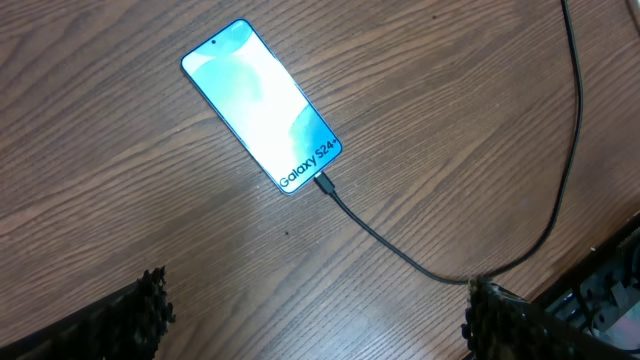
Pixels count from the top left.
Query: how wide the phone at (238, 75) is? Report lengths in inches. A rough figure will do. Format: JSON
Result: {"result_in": 3}
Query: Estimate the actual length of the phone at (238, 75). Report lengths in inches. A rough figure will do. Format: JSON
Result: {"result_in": 6}
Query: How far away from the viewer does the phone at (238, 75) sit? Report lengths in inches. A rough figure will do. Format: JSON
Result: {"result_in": 12}
